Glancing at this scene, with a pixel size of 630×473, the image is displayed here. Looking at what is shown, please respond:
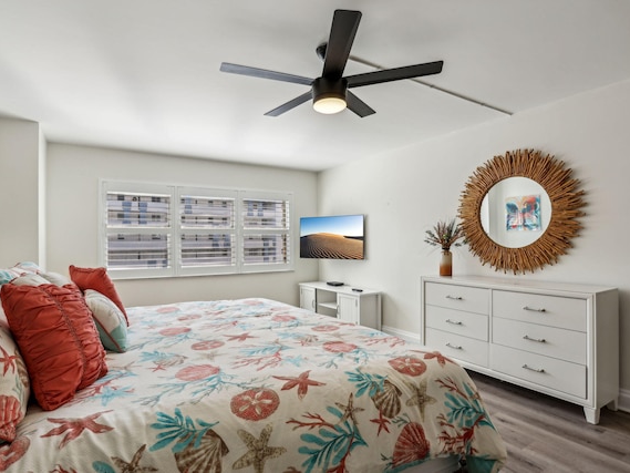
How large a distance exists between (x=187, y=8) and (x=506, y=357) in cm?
325

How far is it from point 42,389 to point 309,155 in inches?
158

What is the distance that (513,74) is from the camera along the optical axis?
8.59ft

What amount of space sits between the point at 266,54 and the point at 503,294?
2.53 meters

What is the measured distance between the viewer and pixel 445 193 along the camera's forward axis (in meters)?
4.00

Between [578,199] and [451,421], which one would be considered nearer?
[451,421]

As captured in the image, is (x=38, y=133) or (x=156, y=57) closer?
(x=156, y=57)

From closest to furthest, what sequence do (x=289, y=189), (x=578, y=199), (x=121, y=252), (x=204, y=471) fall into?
(x=204, y=471) → (x=578, y=199) → (x=121, y=252) → (x=289, y=189)

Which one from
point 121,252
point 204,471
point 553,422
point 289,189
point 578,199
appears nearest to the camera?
point 204,471

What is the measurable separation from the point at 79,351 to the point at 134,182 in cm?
355

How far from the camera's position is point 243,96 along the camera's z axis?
2.87 metres

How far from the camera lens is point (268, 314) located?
111 inches

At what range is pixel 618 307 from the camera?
9.07 feet

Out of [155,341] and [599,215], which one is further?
[599,215]

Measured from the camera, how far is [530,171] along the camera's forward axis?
3.26 meters

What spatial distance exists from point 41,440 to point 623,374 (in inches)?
139

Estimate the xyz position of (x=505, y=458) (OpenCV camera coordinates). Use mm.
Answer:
(888, 1036, 1745)

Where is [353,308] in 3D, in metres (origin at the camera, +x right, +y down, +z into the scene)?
(0.48, 0.90, 4.56)

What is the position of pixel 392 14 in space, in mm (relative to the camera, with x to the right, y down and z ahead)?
(398, -1144, 1900)

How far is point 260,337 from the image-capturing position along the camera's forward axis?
217cm

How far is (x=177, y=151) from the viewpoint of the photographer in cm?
447

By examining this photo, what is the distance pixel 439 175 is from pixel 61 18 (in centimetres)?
352

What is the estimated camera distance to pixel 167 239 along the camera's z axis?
4671mm
